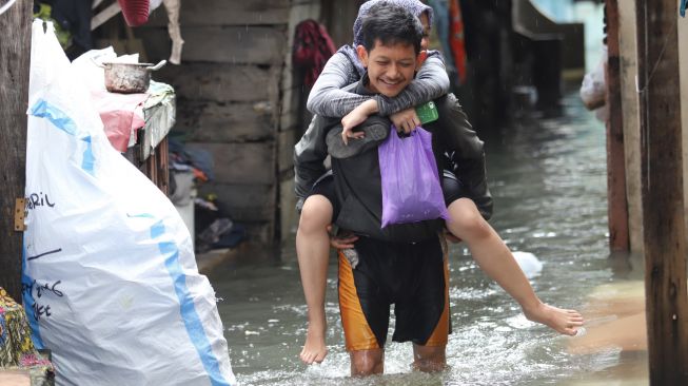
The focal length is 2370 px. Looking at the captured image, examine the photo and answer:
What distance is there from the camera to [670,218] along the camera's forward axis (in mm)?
9383

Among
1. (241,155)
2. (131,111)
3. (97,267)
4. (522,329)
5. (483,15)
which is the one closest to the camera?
(97,267)

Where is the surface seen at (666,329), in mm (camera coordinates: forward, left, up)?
(9523, -1298, -549)

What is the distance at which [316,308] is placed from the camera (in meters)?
10.0

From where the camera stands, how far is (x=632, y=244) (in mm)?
16734

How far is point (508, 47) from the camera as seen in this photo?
39.6 meters

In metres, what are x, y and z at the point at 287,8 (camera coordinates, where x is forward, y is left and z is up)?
(18.17, 0.44, 1.41)

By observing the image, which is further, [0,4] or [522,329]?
[522,329]

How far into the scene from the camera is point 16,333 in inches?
341

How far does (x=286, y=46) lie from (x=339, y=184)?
8596 mm

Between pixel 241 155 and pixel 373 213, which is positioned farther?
pixel 241 155

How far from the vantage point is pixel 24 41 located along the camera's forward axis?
31.2 ft

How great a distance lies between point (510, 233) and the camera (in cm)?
1920

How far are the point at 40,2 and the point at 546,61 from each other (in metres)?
27.3

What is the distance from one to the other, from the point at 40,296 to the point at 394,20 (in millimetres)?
1764

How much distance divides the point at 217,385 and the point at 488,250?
4.27 ft

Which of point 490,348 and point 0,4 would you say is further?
point 490,348

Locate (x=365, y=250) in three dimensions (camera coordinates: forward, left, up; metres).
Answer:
(9.94, -0.09, -0.24)

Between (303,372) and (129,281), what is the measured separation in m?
2.86

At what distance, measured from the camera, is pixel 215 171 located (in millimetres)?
18891

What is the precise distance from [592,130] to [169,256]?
22890 millimetres

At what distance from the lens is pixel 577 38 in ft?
163

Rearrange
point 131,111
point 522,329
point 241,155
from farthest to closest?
point 241,155 > point 522,329 > point 131,111
